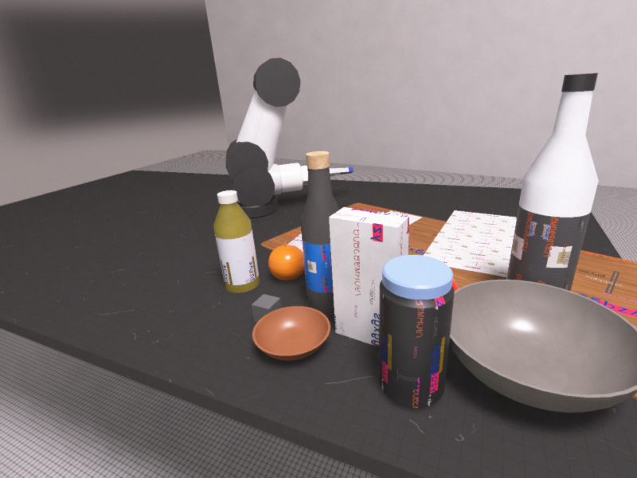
What is the direct line distance between point (342, 202) and the box near (362, 266)?
A: 60.5 centimeters
B: 38.2 centimeters
Answer: A
Identify whichever of point (28, 291) and the bottle near (557, 194) lies farther from the camera.
A: point (28, 291)
B: the bottle near (557, 194)
Answer: A
What is the depth value of the box near (362, 266)?
A: 86.4 centimeters
B: 177.9 centimeters
C: 41.9 centimeters
Answer: C
How far is point (597, 351) from where the picture was taken?
A: 9.7 centimeters
B: 38.8 centimeters
C: 77.5 centimeters
D: 19.4 centimeters
Answer: B
